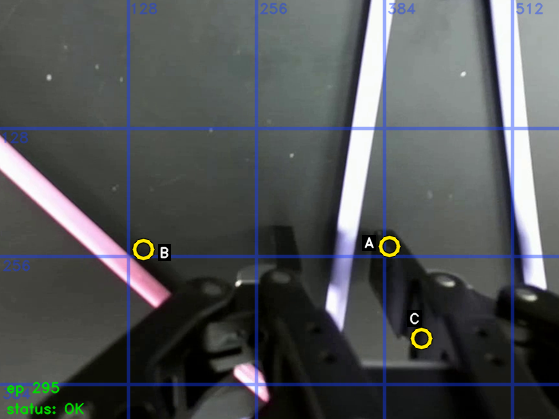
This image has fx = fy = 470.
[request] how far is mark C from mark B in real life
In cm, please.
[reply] 9.4cm
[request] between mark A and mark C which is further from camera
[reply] Mark A
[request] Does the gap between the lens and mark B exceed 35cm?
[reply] No
